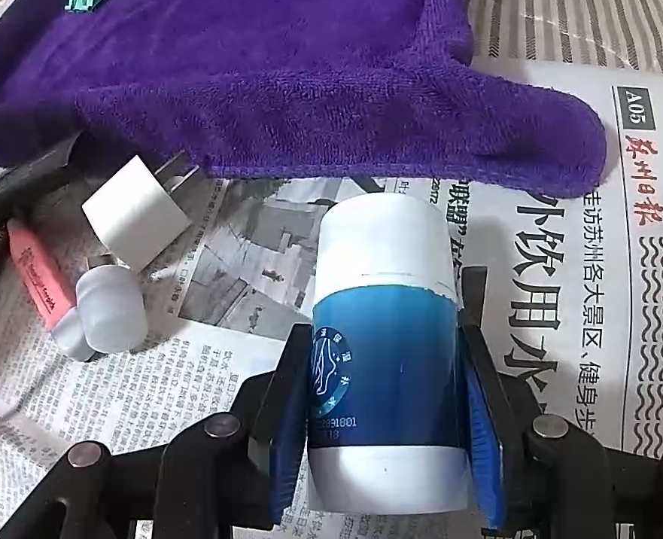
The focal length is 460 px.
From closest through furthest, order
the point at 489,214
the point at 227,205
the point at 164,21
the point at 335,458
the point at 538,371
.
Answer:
the point at 335,458 → the point at 538,371 → the point at 489,214 → the point at 227,205 → the point at 164,21

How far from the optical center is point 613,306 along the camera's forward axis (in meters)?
0.116

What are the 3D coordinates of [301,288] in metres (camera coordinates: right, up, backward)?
(-0.009, -0.006, -0.145)

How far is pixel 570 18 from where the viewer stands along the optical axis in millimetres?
170

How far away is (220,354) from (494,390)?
0.087 m

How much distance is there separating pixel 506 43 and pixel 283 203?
0.116 m

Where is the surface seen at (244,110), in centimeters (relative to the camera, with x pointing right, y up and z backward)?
(-2.9, 5.1, -14.2)

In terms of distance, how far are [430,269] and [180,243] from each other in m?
0.099

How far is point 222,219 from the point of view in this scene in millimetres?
164

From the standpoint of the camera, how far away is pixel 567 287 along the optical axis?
0.122 meters

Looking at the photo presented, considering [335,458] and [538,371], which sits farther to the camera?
[538,371]

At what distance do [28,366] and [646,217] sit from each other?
0.231 meters

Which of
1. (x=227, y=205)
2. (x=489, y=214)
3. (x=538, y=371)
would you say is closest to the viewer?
(x=538, y=371)

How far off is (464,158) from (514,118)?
0.023m

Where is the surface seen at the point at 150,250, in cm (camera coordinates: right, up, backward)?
(-6.4, 0.6, -15.4)

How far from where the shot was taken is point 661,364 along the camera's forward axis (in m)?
0.105

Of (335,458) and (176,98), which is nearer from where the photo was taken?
(335,458)

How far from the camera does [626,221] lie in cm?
12.3

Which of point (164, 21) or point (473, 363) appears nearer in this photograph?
point (473, 363)

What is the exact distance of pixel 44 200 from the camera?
0.625ft

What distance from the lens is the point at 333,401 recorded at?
92 mm

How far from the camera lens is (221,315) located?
14.7 centimetres

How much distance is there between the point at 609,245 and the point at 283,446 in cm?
11.0
